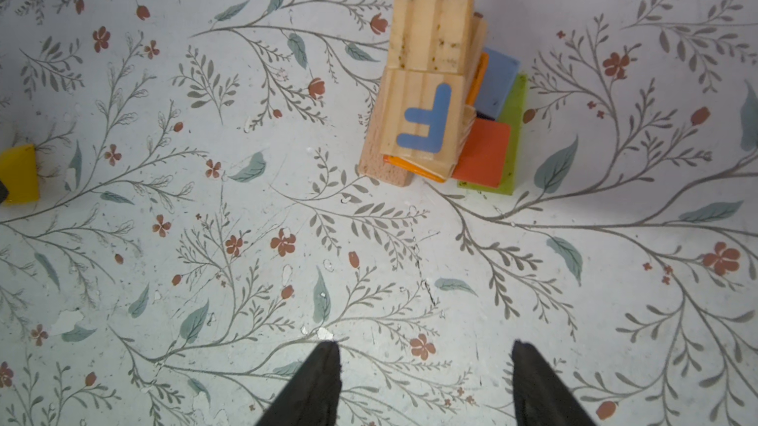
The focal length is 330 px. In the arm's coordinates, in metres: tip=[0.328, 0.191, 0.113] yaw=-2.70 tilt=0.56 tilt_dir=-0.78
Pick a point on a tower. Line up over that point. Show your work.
Tower: at (431, 39)
Spot straight below the gripper: (458, 276)
Error right in the picture ≈ -0.001 m
Error up in the picture ≈ 0.098 m
Picture right, in the arm's axes = (cos(yaw), sin(yaw)) = (cos(-2.70), sin(-2.70)) = (-0.904, -0.427)
Picture up, in the arm's axes = (-sin(yaw), cos(yaw)) = (0.427, -0.904)
Move = error right × picture right + error up × picture up = -0.001 × (-0.904, -0.427) + 0.098 × (0.427, -0.904) = (0.043, -0.088) m
Goal = tip + move = (0.328, 0.191) + (0.043, -0.088) = (0.371, 0.103) m
Distance to move = √(0.043² + (-0.088)²) = 0.098 m
Lined up before the move (within 0.02 m)? 0.098 ≥ 0.02, so no
